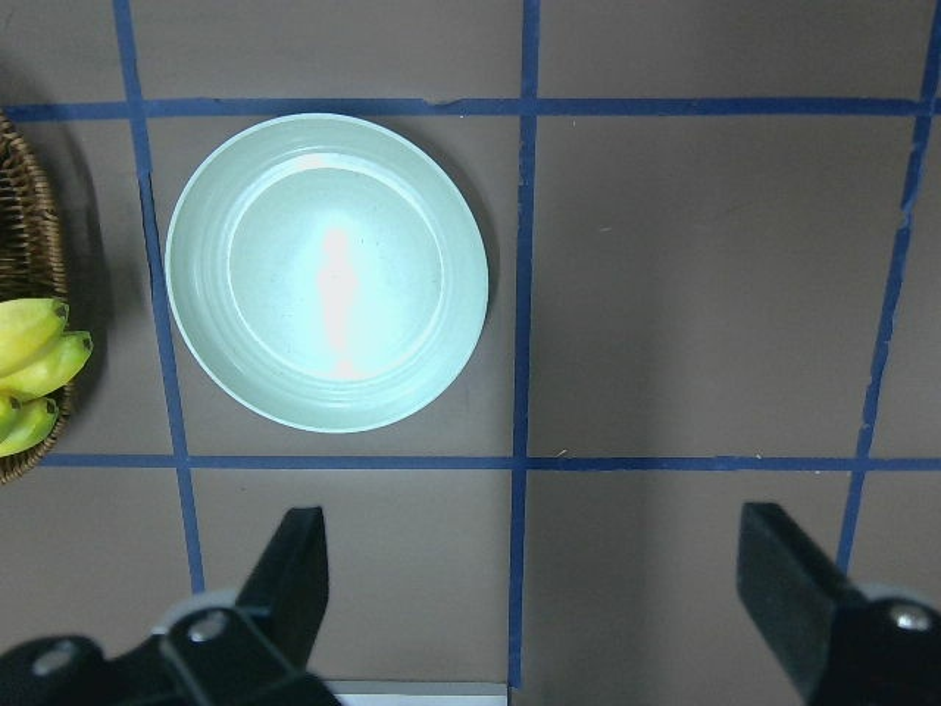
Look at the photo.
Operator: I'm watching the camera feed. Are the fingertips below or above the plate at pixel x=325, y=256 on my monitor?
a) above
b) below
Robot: b) below
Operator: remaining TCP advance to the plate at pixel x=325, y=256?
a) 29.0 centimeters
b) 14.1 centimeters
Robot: a) 29.0 centimeters
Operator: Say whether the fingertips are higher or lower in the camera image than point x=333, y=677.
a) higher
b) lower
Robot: a) higher
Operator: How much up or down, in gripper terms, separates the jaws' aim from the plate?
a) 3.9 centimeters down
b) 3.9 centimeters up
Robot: b) 3.9 centimeters up
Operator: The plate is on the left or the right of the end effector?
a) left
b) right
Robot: a) left
